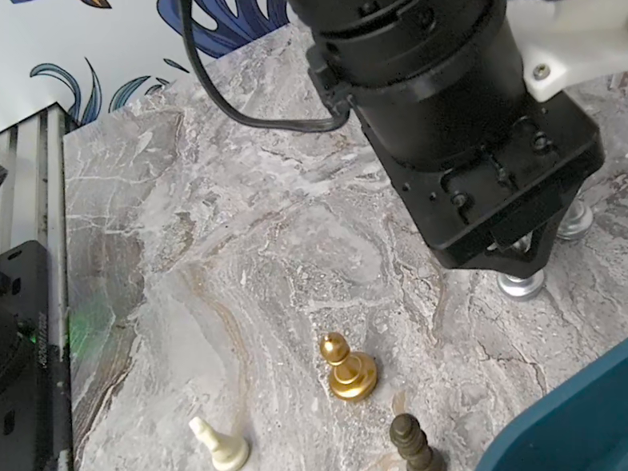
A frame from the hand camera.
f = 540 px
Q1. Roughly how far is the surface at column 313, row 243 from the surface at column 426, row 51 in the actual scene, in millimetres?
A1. 214 millimetres

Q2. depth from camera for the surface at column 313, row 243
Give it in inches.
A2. 14.1 inches

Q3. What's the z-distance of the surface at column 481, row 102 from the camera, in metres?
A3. 0.166 metres

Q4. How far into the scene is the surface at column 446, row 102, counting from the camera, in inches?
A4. 6.4 inches

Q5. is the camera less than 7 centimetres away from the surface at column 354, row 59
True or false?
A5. false

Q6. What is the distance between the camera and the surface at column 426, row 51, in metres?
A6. 0.152 metres

